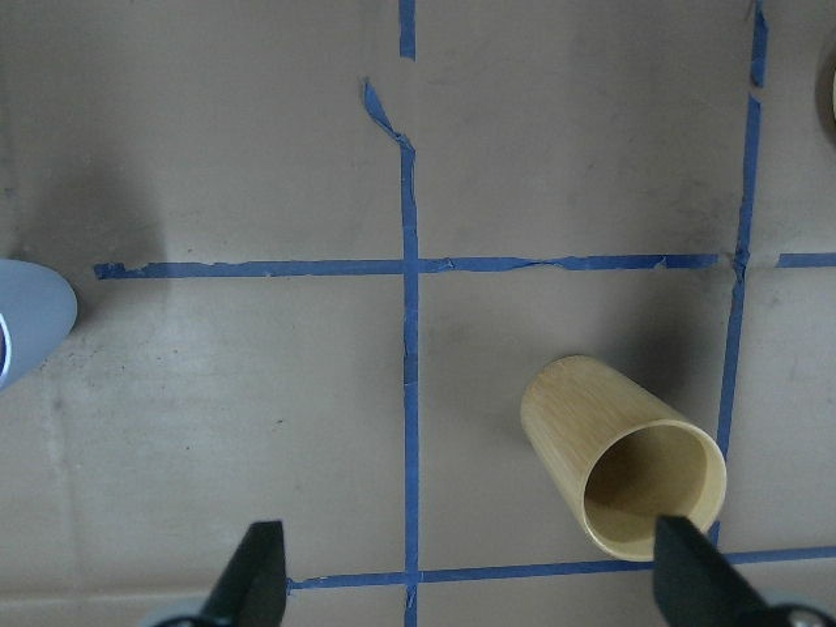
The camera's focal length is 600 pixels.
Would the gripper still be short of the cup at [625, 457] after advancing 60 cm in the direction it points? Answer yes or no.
no
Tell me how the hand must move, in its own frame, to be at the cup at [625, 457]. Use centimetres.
12.9 cm right / 6.6 cm down / 25.5 cm forward
